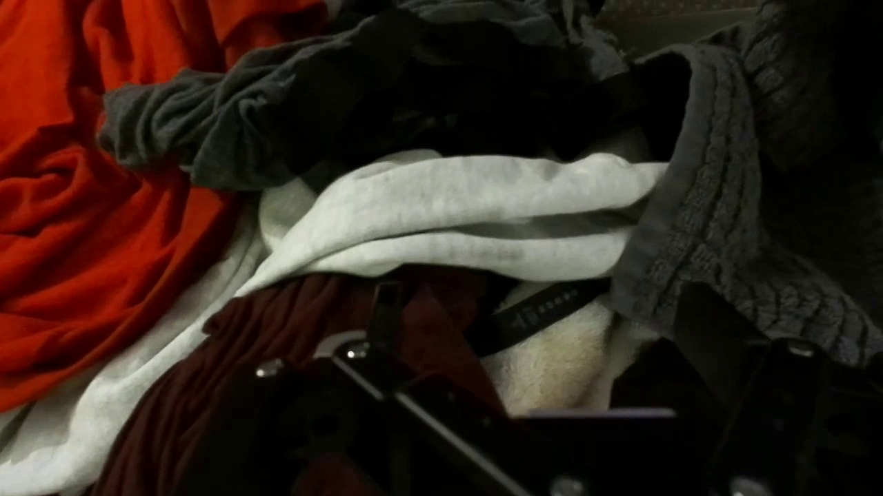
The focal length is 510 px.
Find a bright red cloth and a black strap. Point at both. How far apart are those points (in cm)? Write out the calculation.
Bright red cloth: pixel (104, 241), depth ~ 32.1 cm
Black strap: pixel (534, 317), depth ~ 23.0 cm
Gap across the image ~ 25.8 cm
Depth gap = 32.1 - 23.0 = 9.1 cm
Distance = sqrt(gap across the image**2 + depth gap**2) = sqrt(25.8**2 + 9.1**2) = 27.4 cm
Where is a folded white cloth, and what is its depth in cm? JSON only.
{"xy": [483, 193], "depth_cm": 21.3}
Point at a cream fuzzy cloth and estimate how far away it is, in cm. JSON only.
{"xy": [552, 365], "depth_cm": 22.4}
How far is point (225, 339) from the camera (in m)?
0.202
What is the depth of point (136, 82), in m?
0.323
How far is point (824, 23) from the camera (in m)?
0.272
